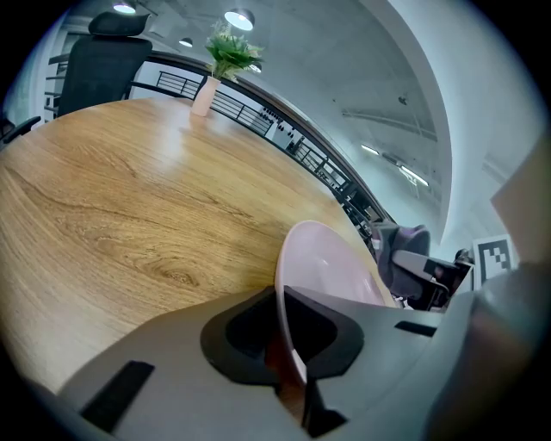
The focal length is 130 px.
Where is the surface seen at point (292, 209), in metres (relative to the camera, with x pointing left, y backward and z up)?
(-0.035, -0.262, 0.026)

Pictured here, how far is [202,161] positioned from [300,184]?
31.9 centimetres

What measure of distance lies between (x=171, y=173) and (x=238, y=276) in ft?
0.474

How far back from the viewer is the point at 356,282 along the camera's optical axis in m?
0.200

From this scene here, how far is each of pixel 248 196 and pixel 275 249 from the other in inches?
3.60

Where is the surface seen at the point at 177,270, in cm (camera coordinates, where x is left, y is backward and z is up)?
(7.3, -8.1, -3.6)

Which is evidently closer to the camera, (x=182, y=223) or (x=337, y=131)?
(x=182, y=223)

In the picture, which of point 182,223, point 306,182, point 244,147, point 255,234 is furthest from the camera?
point 306,182

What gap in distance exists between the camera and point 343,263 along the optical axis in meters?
0.206

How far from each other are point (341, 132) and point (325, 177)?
291.3cm

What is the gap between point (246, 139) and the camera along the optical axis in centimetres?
41.6

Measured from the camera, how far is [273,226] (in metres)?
0.187

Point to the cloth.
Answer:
(396, 272)

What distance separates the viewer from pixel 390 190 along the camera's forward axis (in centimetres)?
377.7

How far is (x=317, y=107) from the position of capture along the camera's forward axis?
3755 millimetres

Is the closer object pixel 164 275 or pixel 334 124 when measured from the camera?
pixel 164 275

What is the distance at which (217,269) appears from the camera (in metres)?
0.102

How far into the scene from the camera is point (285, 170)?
443 millimetres
